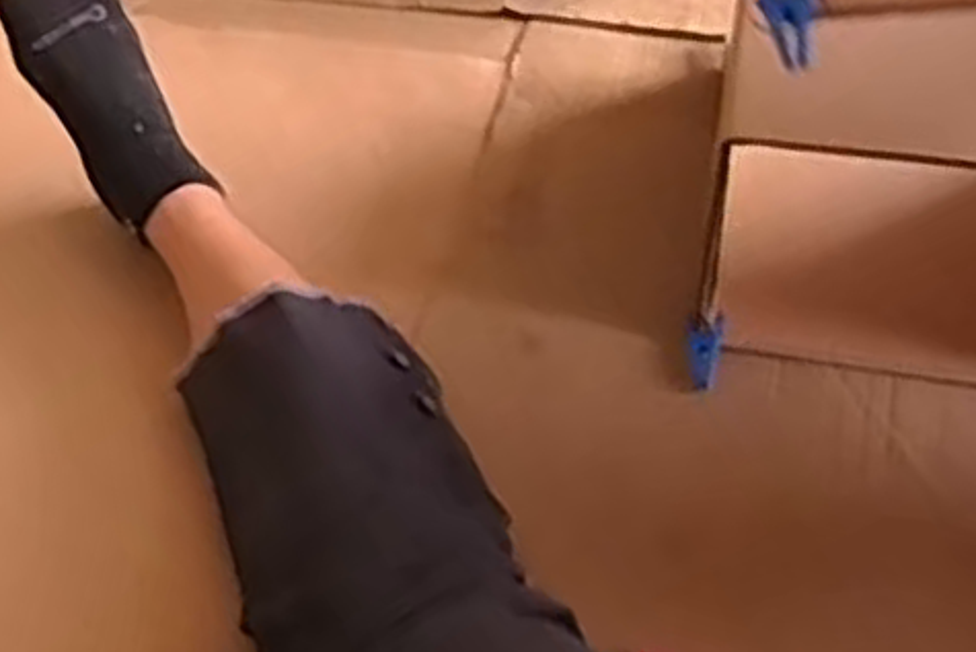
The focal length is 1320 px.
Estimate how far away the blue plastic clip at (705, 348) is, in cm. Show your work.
Edge pixels: (706, 315), (702, 391)
Real span ≈ 4.6 cm
Span in pixels = √((706 - 702)² + (391 - 315)²) = 76 px
Distance from the camera = focal length × real span / span in pixels = 1320 × 4.6 / 76 = 79.9 cm
